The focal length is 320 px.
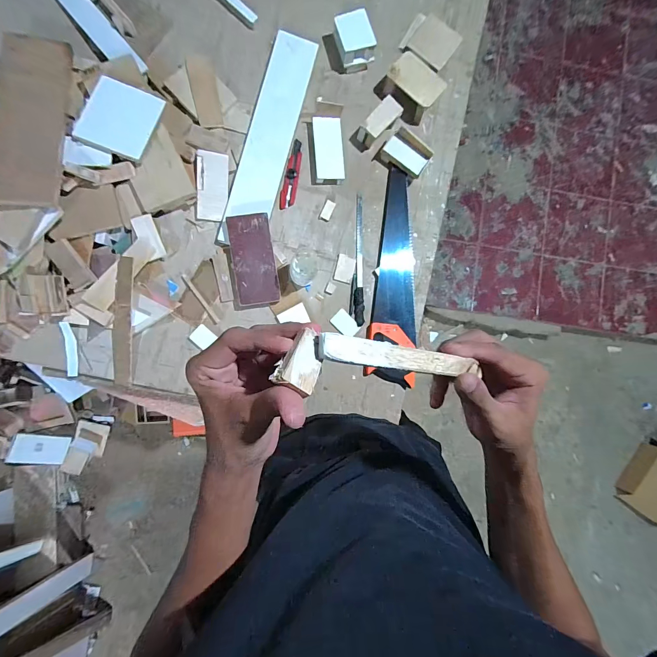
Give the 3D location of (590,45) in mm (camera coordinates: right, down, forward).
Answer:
(1116, -1205, 1354)

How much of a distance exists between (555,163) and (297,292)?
1.42 m

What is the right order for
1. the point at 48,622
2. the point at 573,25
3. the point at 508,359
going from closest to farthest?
the point at 508,359, the point at 48,622, the point at 573,25

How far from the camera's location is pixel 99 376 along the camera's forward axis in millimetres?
698

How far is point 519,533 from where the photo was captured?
0.32 meters

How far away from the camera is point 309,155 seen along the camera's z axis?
75.0cm

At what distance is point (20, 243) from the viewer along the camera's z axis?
2.035 ft

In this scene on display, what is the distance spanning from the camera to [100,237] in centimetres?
67.4

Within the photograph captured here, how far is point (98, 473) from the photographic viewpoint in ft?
4.39

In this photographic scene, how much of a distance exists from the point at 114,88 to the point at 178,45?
0.19m

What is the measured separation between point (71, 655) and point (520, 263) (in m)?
2.36

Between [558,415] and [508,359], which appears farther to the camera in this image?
[558,415]

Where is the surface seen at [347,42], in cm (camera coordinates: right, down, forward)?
(4.2, -63.3, 70.9)

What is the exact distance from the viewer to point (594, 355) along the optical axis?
1.50 m

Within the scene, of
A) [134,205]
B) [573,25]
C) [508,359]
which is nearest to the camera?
[508,359]

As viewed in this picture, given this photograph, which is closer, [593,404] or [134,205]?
[134,205]

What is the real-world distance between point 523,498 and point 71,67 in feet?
3.50

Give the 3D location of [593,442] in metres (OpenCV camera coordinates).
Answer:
(1.251, 0.539, 1.493)

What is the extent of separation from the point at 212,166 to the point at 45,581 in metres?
1.61

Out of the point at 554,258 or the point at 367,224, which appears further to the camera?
the point at 554,258

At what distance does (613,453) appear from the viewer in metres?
1.50

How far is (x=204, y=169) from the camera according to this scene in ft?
2.28

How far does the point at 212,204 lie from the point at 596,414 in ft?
6.12
